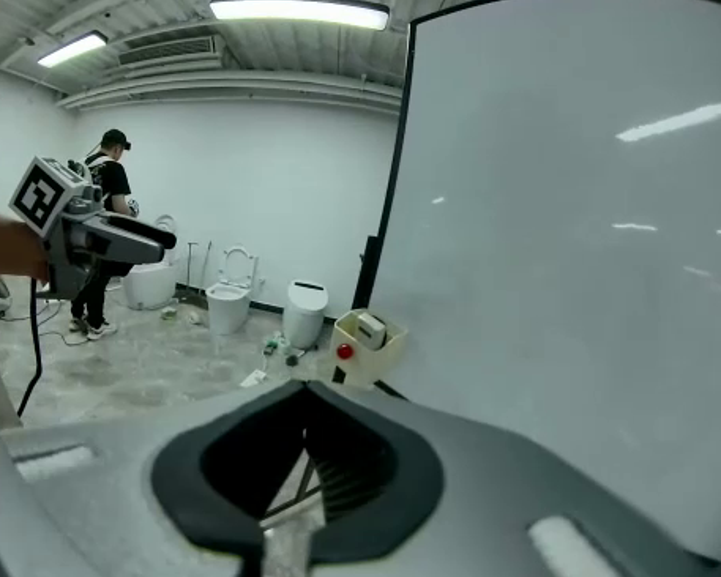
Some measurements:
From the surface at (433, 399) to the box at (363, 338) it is 19.1 cm.
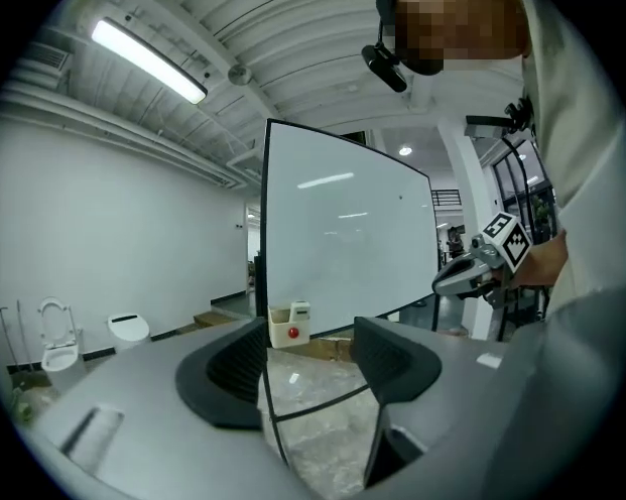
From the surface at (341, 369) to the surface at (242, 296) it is 250.4 cm.
